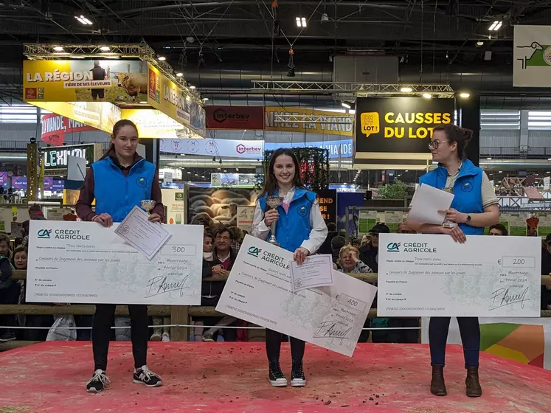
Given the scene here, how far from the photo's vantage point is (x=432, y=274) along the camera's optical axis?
335 centimetres

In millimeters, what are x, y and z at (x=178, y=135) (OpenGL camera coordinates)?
(-2335, 1707, -15086)

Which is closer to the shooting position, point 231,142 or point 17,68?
point 17,68

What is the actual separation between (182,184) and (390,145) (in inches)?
900

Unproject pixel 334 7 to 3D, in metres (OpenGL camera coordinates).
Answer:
(1.23, 4.16, -13.11)

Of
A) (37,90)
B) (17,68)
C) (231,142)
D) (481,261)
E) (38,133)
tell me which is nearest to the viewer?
(481,261)

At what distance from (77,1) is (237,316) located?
10.8 meters

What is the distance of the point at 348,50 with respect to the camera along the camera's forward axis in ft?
50.0

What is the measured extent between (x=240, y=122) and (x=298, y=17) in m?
6.40

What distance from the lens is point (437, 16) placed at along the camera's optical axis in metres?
13.1

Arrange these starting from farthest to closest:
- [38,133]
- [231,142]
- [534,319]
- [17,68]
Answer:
[38,133], [231,142], [17,68], [534,319]

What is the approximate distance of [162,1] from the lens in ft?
43.3

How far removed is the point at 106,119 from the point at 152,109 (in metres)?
1.54

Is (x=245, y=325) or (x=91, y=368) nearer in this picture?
(x=91, y=368)

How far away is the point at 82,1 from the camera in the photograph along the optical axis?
476 inches

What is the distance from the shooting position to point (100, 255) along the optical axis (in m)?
3.41

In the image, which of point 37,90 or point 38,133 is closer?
point 37,90

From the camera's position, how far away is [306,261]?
3.42 m

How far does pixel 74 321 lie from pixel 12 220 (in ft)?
23.7

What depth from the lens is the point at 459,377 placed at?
144 inches

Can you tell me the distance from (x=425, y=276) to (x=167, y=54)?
1417 centimetres

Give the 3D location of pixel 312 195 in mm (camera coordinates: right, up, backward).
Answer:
(204, 59, -3486)

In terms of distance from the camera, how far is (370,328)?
15.3ft
